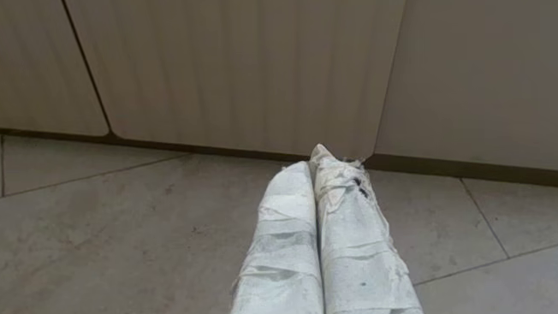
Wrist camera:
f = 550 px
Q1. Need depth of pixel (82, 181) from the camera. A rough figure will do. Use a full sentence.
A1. The photo places pixel (82, 181) at a depth of 36 in.

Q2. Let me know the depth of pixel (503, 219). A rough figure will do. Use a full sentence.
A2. The camera is separated from pixel (503, 219) by 35 in.

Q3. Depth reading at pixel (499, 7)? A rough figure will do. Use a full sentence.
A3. The distance between the camera and pixel (499, 7) comes out to 27 in.

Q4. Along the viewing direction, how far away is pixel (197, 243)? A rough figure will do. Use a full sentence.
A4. In this image, the depth of pixel (197, 243) is roughly 33 in.

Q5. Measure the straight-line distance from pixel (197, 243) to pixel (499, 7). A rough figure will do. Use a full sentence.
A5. The estimated distance from pixel (499, 7) to pixel (197, 243) is 21 in.

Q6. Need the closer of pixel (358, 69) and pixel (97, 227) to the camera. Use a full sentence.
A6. In this photo, of pixel (358, 69) and pixel (97, 227), the one closer to the camera is pixel (358, 69).

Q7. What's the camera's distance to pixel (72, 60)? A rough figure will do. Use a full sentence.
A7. Looking through the camera, pixel (72, 60) is about 31 in away.

